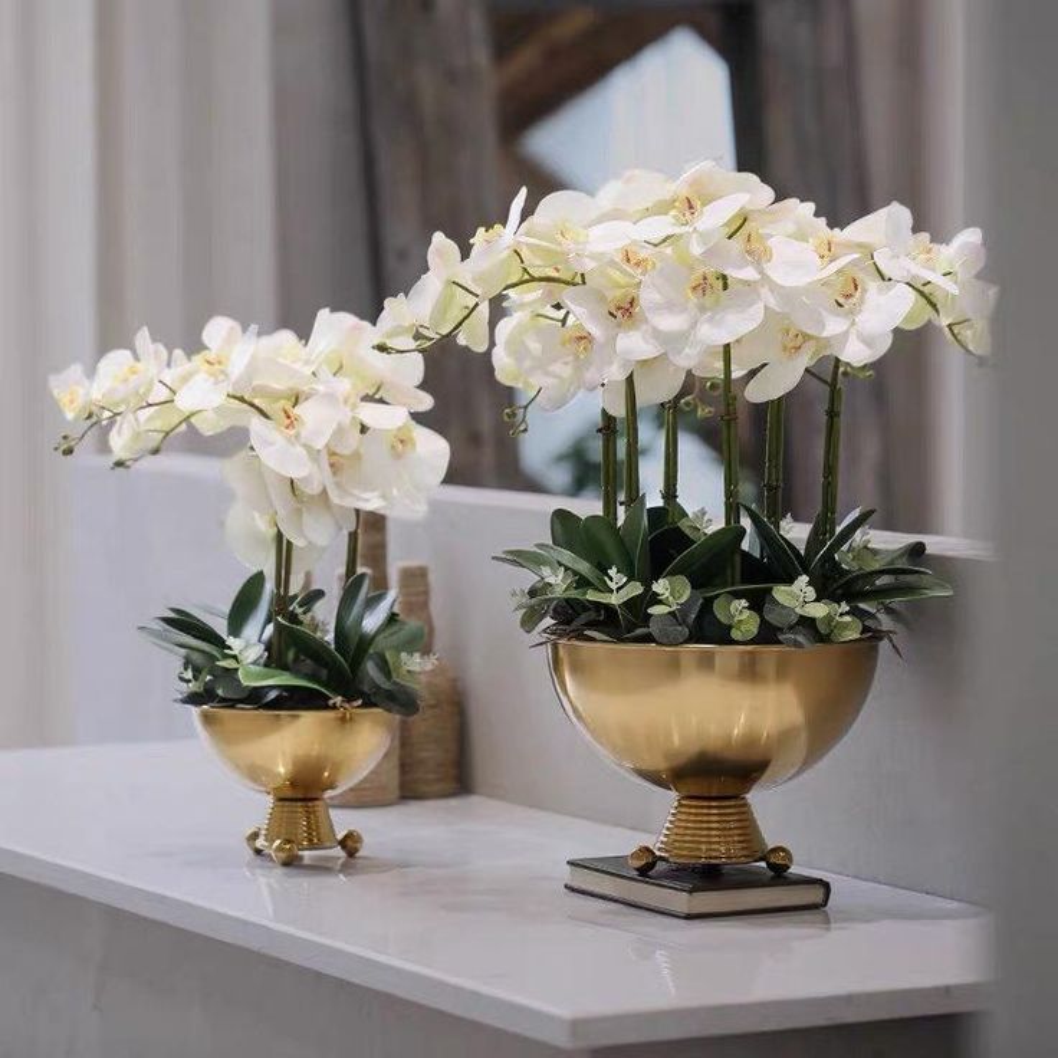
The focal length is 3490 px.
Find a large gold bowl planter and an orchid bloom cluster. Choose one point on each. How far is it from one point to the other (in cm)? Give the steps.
Large gold bowl planter: at (712, 729), depth ≈ 307.7 cm
Orchid bloom cluster: at (689, 291), depth ≈ 306.8 cm
Difference in the image plane ≈ 38.6 cm
Depth difference = 307.7 − 306.8 = 0.9 cm
Distance = √(difference in the image plane² + depth difference²) = √(38.6² + 0.9²) = 38.6 cm
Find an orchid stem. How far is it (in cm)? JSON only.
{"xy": [729, 456], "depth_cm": 313.8}
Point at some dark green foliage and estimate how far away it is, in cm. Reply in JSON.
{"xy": [695, 575], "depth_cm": 311.8}
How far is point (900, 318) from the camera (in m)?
3.10
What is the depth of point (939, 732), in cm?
320.6
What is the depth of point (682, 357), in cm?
306.7
